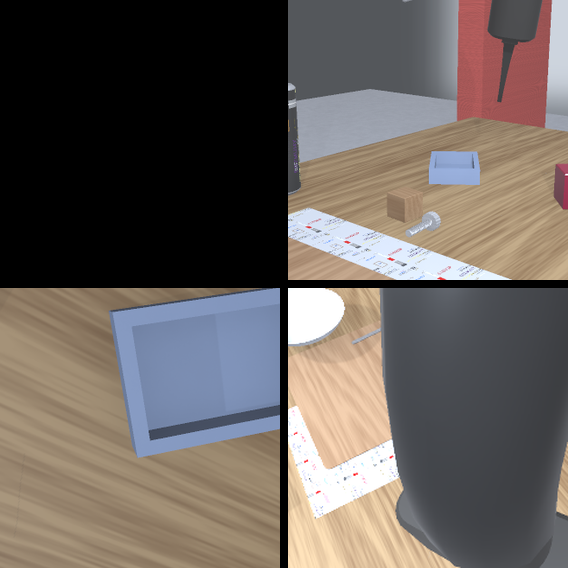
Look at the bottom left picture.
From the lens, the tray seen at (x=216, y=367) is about 24 cm away.
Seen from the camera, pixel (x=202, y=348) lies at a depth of 24 cm.
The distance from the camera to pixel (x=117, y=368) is 24 cm.
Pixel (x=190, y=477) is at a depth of 26 cm.
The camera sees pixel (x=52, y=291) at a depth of 22 cm.
